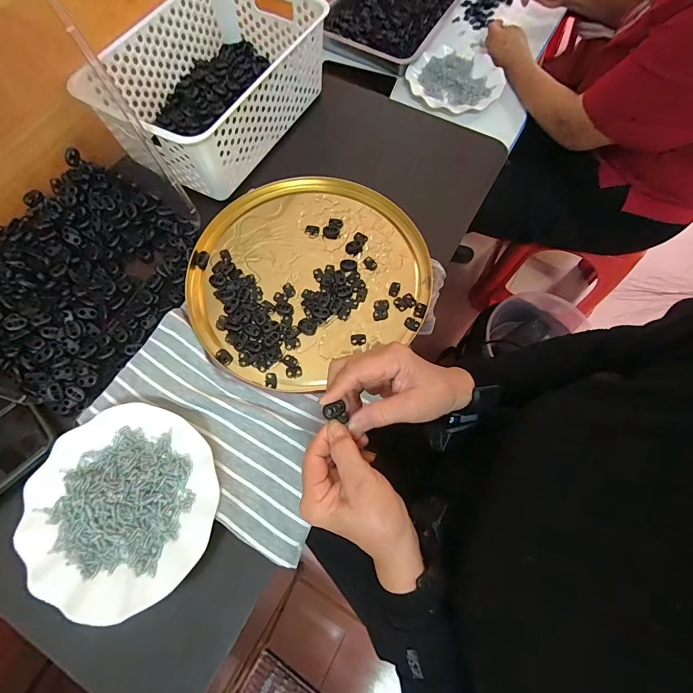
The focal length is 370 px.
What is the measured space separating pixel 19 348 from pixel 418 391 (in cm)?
42.1

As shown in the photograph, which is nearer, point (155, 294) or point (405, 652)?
point (405, 652)

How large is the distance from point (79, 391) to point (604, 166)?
0.91 m

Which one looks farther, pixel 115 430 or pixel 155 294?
pixel 155 294

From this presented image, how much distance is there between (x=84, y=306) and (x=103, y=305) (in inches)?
0.77

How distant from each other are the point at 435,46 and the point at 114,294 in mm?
820

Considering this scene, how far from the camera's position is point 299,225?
501 mm

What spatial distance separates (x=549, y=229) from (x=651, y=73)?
33.4 centimetres

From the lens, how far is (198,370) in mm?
430

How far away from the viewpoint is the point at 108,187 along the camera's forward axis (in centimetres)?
47.5

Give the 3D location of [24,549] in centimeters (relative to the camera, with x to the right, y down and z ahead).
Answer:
(-30.0, 19.0, 34.9)

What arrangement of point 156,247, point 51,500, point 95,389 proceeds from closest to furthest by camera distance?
point 51,500 < point 95,389 < point 156,247

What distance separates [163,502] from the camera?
370 millimetres

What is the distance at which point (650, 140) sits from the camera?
2.004ft

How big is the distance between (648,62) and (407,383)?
0.64 m

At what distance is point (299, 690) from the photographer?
665mm

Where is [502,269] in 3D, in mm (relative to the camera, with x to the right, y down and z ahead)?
(514, -252, 1232)

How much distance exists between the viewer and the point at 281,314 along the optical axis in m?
0.46

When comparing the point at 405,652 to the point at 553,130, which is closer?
the point at 405,652

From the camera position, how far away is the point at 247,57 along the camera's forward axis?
0.61 metres

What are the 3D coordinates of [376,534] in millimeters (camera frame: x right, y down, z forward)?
(23, 144, 289)

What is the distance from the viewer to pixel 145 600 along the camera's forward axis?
33.6 centimetres

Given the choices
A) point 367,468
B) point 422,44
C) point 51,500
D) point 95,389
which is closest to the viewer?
point 367,468
